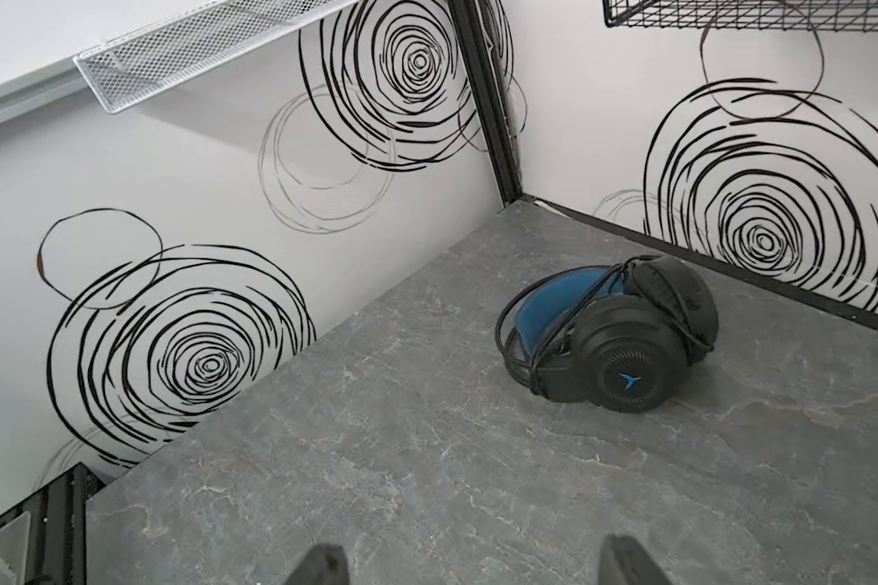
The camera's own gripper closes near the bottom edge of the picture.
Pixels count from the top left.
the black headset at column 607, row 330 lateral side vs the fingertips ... Right.
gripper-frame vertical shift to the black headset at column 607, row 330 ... Down 155mm.
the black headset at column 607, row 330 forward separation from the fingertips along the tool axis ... 309mm.
